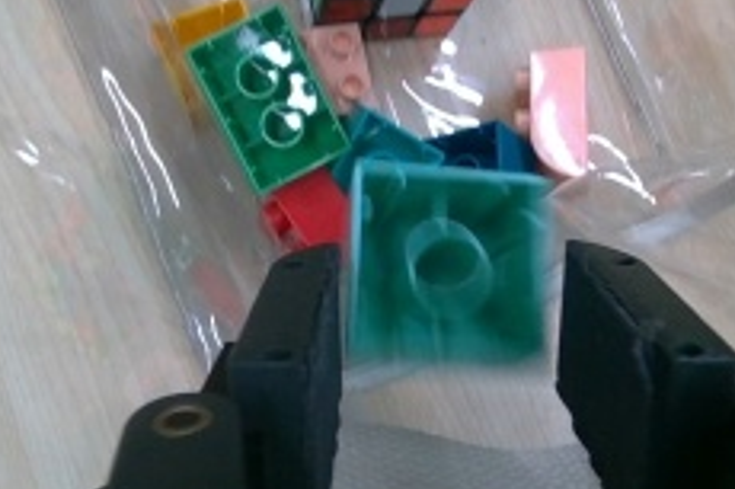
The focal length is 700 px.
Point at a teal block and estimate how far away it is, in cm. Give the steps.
Position in the image: (254, 68)
Endpoints: (233, 30), (304, 172)
Size in pixels = √((304 − 233)² + (172 − 30)²) = 159 px
Physical size ≈ 4.7 cm
Distance = focal length × physical size / size in pixels = 700 × 4.7 / 159 = 20.7 cm
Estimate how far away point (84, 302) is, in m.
0.229
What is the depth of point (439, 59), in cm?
26.7
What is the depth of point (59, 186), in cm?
23.2
